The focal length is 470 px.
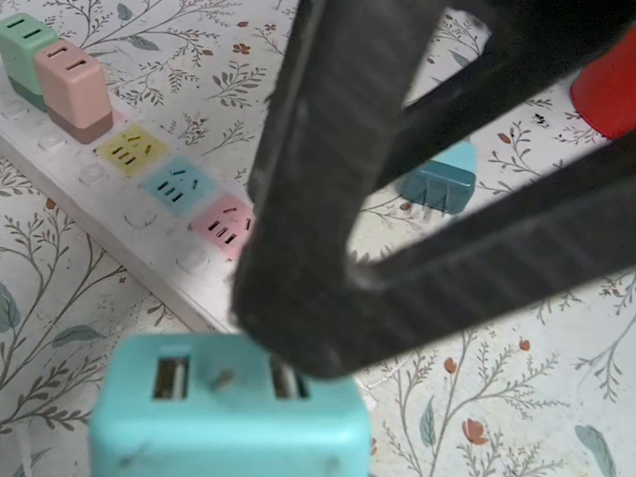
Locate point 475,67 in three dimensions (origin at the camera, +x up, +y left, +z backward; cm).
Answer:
(3.5, -3.3, -11.0)

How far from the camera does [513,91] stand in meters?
0.108

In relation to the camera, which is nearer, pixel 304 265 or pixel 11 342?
pixel 304 265

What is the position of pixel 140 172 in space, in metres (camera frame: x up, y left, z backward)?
(0.037, 0.109, -0.275)

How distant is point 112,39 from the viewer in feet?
1.298

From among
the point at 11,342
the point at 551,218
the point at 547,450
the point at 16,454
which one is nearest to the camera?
the point at 551,218

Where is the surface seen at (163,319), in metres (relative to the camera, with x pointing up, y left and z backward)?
(-0.043, 0.087, -0.257)

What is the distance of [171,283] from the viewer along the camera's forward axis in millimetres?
238

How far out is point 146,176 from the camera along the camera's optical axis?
275 millimetres

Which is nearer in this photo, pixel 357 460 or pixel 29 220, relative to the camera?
pixel 357 460

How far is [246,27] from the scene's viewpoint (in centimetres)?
43.8

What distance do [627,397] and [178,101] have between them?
1.090 feet

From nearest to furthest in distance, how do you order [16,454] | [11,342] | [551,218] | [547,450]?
[551,218]
[16,454]
[11,342]
[547,450]

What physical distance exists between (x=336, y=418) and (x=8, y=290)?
0.826 ft

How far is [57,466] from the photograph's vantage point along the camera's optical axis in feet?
0.672

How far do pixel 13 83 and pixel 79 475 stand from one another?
237mm

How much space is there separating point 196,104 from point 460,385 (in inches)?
10.15

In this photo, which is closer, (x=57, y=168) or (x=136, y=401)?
(x=136, y=401)

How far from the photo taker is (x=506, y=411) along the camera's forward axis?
0.886 ft

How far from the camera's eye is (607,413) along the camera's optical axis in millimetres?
282

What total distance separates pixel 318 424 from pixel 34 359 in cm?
22.1

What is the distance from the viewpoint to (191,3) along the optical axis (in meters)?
0.448
